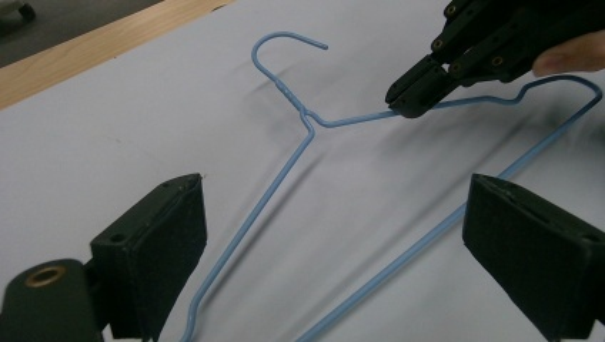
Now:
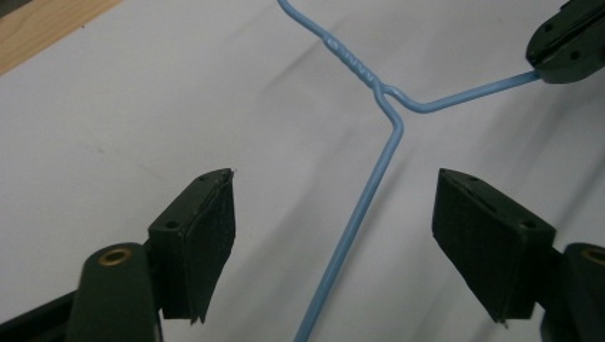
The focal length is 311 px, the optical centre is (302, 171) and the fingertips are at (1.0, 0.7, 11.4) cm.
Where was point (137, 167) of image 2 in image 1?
[143, 153]
